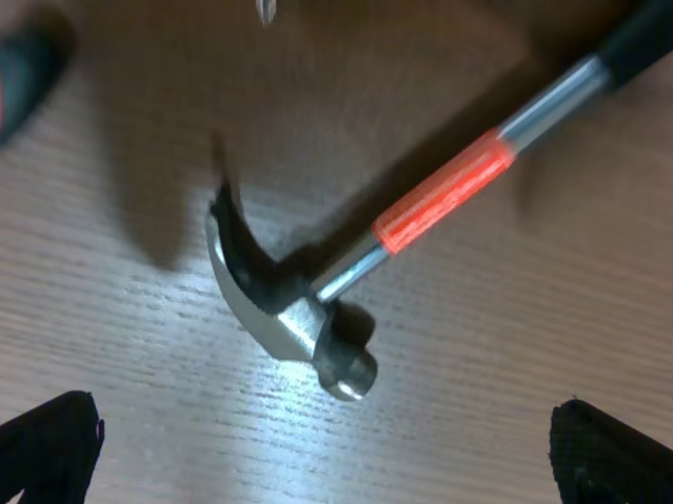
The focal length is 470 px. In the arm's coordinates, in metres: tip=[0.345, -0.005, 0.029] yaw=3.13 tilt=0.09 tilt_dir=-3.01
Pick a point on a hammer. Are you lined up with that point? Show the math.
Hammer: pixel (285, 304)
Going straight down, the gripper lands at: (315, 342)
Gap right in the picture ≈ -0.007 m
Gap up in the picture ≈ 0.010 m
Picture right, in the arm's axes = (cos(yaw), sin(yaw)) = (cos(3.13), sin(3.13)) = (-1.000, 0.012)
Picture up, in the arm's axes = (-sin(yaw), cos(yaw)) = (-0.012, -1.000)
Move = gap right × picture right + gap up × picture up = -0.007 × (-1.000, 0.012) + 0.010 × (-0.012, -1.000) = (0.007, -0.010) m
Target = tip + move = (0.345, -0.005) + (0.007, -0.010) = (0.352, -0.015) m
Distance to move = √(0.007² + (-0.010)²) = 0.012 m
Lined up (within 0.02 m)? 0.012 < 0.02, so yes
